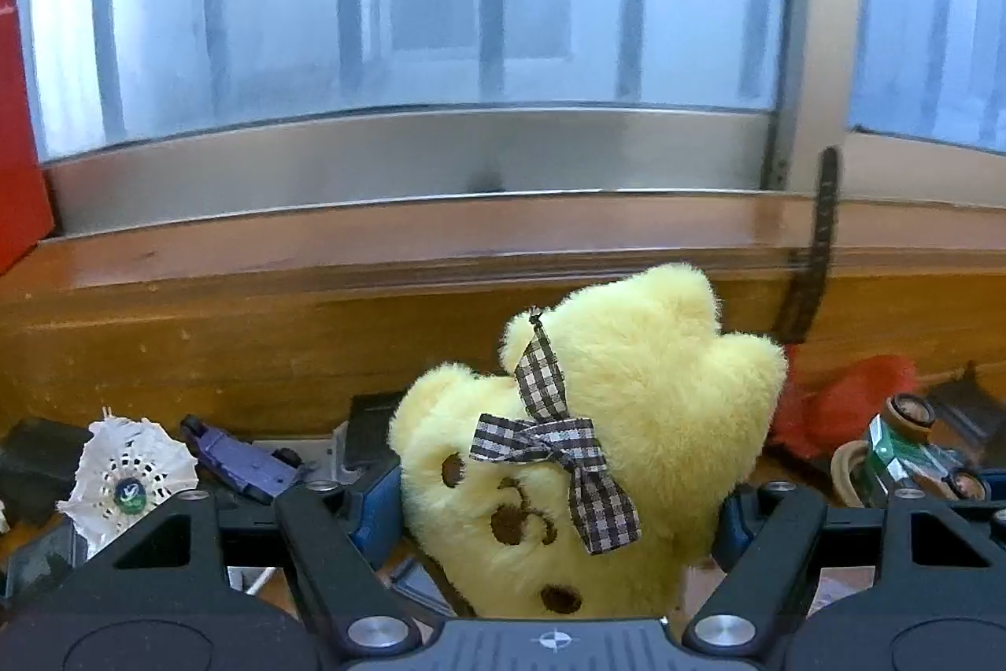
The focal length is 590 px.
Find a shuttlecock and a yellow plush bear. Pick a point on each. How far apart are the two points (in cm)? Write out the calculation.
Shuttlecock: at (132, 465), depth ≈ 19.6 cm
Yellow plush bear: at (661, 404), depth ≈ 10.8 cm
Gap in the image plane ≈ 20.3 cm
Depth gap = 19.6 − 10.8 = 8.8 cm
Total distance = √(gap in the image plane² + depth gap²) = √(20.3² + 8.8²) = 22.1 cm
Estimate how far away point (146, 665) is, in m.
0.044
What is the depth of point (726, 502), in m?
0.107
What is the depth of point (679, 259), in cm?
29.7
